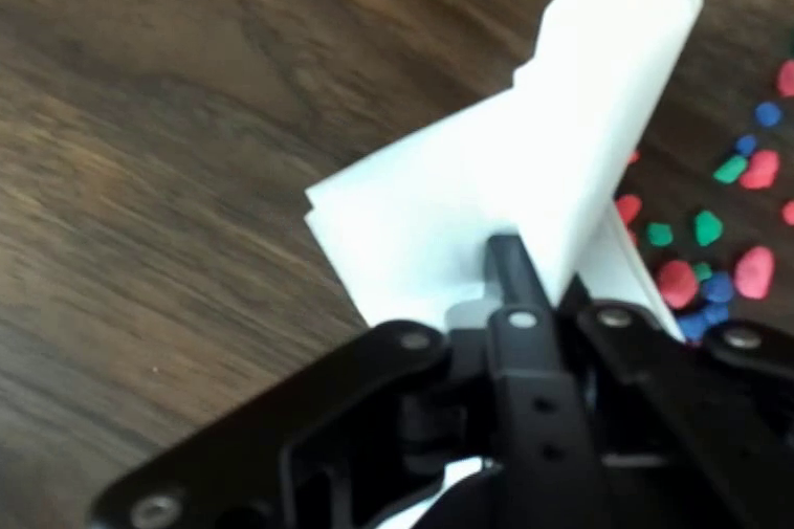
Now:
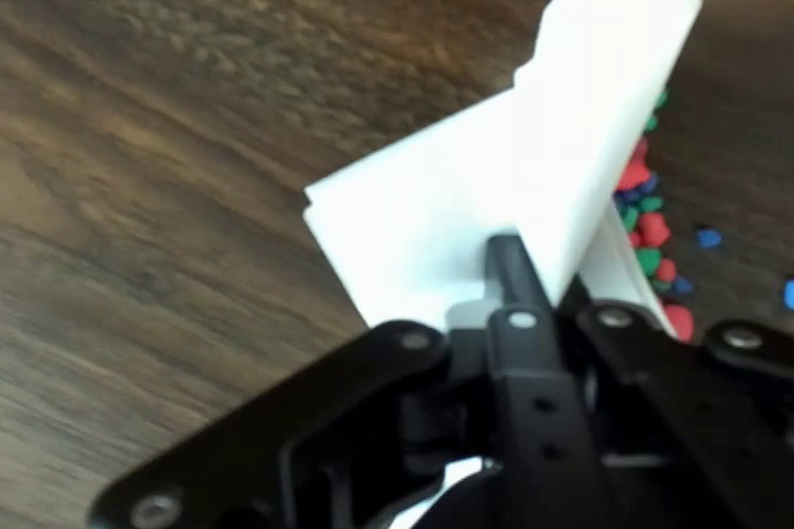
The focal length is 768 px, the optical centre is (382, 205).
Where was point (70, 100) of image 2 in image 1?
out of view
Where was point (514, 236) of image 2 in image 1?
moved
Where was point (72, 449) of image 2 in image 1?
[249, 346]
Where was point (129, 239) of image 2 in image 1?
[339, 112]
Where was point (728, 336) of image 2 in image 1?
on the gripper
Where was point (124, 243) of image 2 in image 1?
[333, 117]
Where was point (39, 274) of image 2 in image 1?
[238, 149]
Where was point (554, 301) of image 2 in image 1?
on the gripper
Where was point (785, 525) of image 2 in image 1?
on the gripper
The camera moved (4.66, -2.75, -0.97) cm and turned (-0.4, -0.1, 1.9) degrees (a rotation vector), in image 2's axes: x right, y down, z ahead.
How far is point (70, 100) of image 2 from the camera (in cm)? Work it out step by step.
Match in image 1: out of view, so can't triangulate
Depth by eye ≈ 15.9 cm
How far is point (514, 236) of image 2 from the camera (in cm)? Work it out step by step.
Match in image 1: it moved, so can't triangulate
Depth by eye ≈ 16.6 cm
